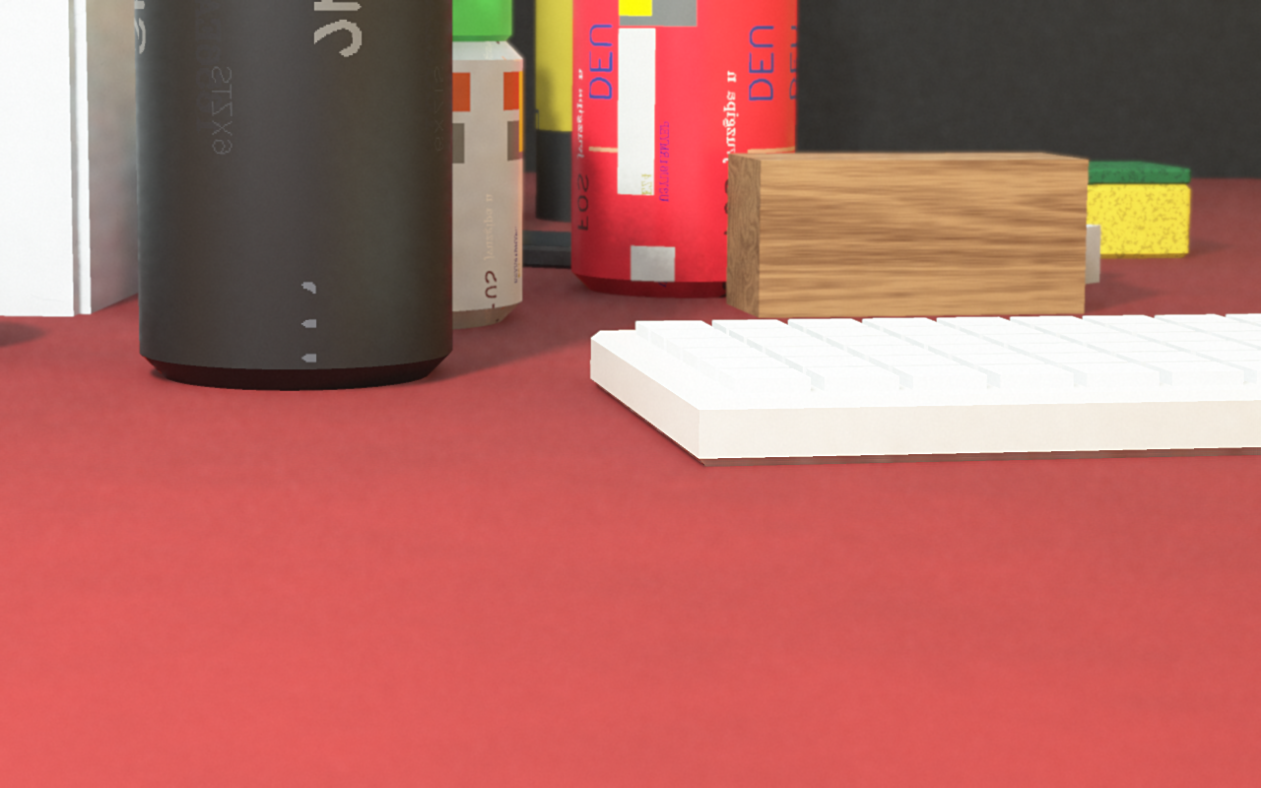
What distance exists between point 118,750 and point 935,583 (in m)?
0.158

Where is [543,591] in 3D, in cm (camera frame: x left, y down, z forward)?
(1.4, 3.2, 46.0)

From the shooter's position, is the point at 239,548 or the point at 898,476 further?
the point at 898,476

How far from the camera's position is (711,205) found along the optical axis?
925 millimetres

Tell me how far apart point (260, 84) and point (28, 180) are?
0.653 feet

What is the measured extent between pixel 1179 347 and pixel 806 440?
115mm

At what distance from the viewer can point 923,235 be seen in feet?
2.896

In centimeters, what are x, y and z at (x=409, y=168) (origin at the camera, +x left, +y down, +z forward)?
(5.4, -5.5, 70.1)

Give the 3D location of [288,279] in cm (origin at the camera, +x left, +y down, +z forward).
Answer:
(8.2, -2.7, 69.0)

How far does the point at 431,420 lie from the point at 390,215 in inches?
2.70

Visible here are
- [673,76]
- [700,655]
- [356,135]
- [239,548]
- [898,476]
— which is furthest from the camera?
[673,76]

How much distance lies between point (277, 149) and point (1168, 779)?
1.255 feet

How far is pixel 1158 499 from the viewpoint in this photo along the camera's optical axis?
55.2 centimetres

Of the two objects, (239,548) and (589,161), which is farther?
(589,161)

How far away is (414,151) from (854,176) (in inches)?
8.35

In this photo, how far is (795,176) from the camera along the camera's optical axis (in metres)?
0.872

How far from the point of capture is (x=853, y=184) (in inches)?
34.50

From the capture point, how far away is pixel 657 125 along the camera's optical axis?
92.2cm

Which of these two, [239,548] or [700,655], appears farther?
[239,548]

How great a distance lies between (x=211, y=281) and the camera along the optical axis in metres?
0.694

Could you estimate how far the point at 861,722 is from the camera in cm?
37.7

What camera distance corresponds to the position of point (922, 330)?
2.259ft

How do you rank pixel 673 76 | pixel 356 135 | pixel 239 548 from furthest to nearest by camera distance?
pixel 673 76, pixel 356 135, pixel 239 548
